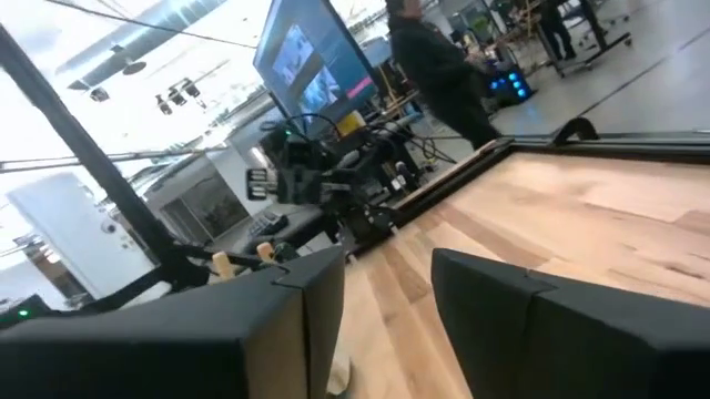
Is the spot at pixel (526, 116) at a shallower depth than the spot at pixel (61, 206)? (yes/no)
no
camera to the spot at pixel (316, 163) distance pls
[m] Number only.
0.65
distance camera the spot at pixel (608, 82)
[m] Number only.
3.68
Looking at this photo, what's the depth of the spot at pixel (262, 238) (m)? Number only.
1.09
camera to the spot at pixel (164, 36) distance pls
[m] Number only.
3.71
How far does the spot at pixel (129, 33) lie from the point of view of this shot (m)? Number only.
3.56
